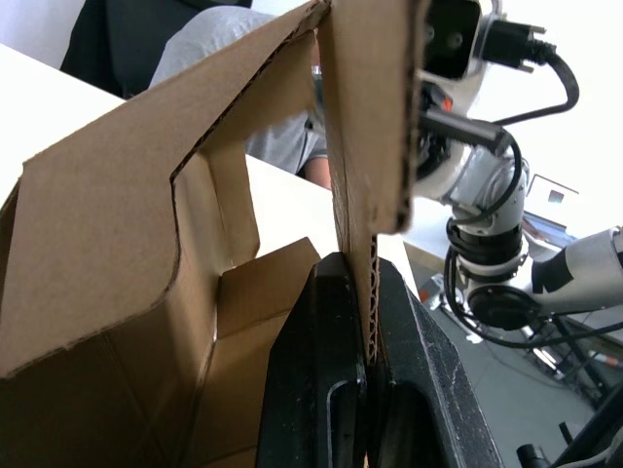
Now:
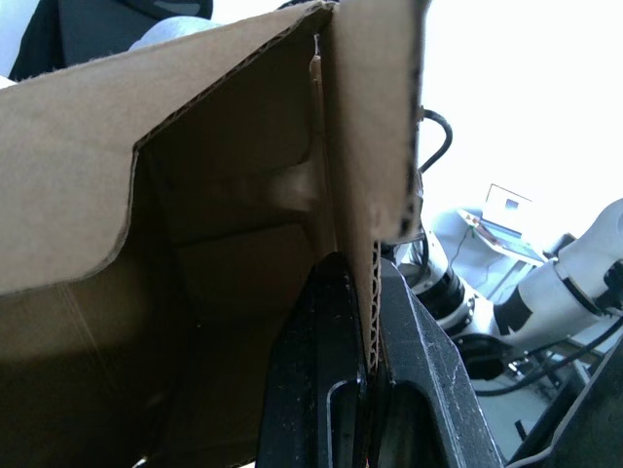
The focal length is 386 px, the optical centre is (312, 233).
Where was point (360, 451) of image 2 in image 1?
on the gripper
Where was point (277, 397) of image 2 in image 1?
on the gripper
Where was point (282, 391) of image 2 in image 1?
on the gripper
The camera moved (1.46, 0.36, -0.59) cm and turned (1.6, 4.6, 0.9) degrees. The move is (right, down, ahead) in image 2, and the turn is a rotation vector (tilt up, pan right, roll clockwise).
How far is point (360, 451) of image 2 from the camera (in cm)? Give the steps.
In image 1: it moves with the camera, so can't triangulate
Estimated depth ≈ 6.2 cm
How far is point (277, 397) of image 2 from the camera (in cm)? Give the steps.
In image 1: it moves with the camera, so can't triangulate
Estimated depth ≈ 6.0 cm
